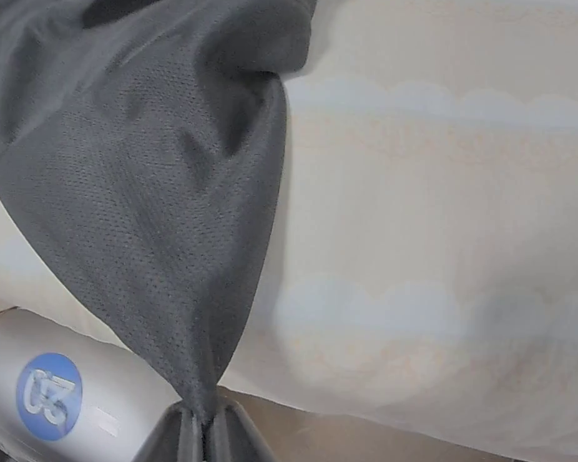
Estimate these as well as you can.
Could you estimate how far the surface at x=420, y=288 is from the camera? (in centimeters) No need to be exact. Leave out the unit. 10
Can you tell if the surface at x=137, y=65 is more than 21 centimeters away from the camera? No.
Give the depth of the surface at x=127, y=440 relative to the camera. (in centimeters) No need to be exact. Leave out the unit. 24
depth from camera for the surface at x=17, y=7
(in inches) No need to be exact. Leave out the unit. 7
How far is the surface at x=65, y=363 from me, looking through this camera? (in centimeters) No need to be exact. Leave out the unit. 27
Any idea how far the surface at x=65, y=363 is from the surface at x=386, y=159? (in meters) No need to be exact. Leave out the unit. 0.35
